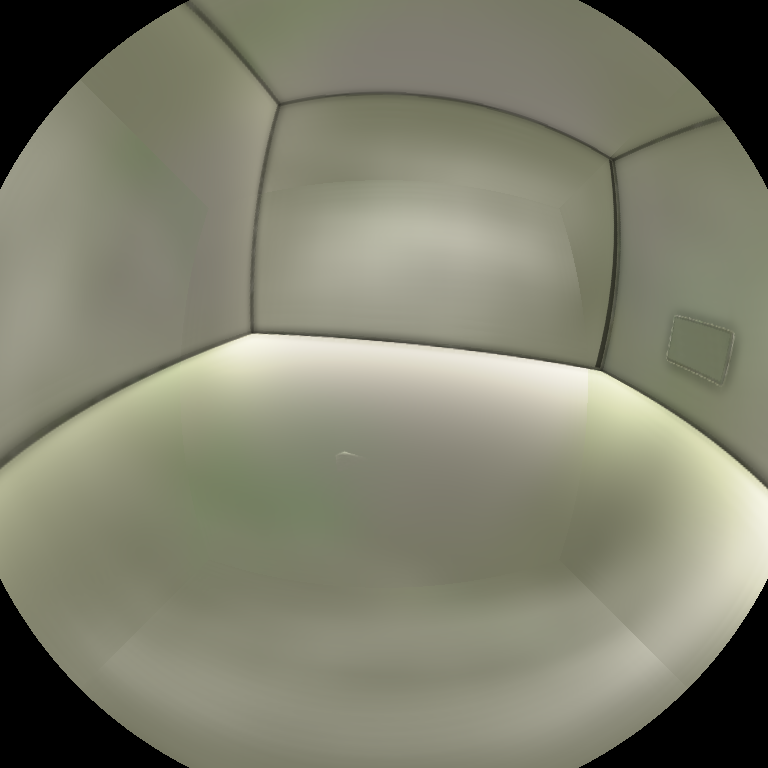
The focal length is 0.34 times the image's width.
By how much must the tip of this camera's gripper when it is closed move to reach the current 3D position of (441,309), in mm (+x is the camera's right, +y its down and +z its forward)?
(29, -54, -20)

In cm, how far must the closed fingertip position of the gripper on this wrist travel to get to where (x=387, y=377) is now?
7.6

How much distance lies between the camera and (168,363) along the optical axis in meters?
0.09

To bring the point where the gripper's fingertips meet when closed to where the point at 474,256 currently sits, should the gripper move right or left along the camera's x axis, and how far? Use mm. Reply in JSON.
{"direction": "right", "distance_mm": 48}

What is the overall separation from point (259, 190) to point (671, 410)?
287 millimetres

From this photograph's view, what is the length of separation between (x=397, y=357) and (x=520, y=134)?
0.589 ft

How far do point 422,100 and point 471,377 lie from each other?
0.19 m

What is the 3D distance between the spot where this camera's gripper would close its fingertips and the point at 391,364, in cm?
6.1

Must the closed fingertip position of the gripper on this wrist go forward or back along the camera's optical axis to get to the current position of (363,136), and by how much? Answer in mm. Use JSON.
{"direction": "back", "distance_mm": 58}

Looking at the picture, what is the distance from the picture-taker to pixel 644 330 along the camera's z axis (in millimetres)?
105

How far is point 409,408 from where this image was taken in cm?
7.0

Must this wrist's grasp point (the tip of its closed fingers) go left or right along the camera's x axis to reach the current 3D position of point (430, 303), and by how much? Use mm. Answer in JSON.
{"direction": "right", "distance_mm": 22}

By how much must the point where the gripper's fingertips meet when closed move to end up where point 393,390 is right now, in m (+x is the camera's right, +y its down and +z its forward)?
(-0.002, -0.007, -0.086)

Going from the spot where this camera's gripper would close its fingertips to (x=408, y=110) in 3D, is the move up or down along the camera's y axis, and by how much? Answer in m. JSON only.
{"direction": "up", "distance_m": 0.187}

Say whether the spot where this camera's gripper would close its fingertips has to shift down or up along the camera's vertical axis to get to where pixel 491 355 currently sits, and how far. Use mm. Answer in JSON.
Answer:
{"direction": "up", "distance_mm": 27}

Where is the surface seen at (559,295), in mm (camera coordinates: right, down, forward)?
(116, -59, 138)

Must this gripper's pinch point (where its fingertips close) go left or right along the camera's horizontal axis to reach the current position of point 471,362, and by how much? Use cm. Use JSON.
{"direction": "right", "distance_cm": 3.9}

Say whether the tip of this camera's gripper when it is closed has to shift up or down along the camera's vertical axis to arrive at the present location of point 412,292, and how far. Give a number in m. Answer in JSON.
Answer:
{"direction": "up", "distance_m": 0.063}

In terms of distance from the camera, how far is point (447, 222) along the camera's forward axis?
0.424 feet

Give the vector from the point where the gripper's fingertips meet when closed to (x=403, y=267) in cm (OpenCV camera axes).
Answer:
(0.6, -7.7, -2.7)
